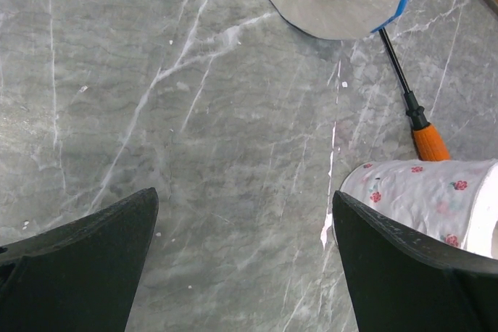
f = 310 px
Prompt: tool tip to the white roll at pixel (454, 199), distance please
[centimeters] Reply in plain English.
Response: I'd put it at 15 centimetres.

Prompt: How far past the fingertips, in the pointing direction, is the orange-handled screwdriver? [centimeters] Reply in plain English.
Response: About 14 centimetres along the axis.

Prompt: how far left-right is the orange-handled screwdriver relative to the hand
[centimeters] Reply in plain English.
Response: Around 20 centimetres right.

